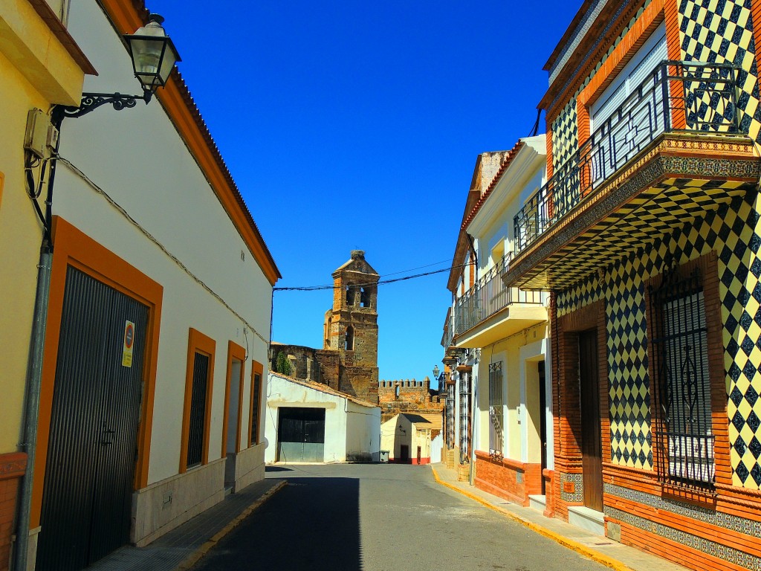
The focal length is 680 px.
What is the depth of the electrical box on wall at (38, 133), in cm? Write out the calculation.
Edge pixels: (44, 111), (38, 157)
Physical span ~ 33.5 cm
Span in the image = sqrt((44 - 38)**2 + (157 - 111)**2) = 46 px
Depth = focal length * physical span / span in the image = 680 * 33.5 / 46 = 495.2 cm
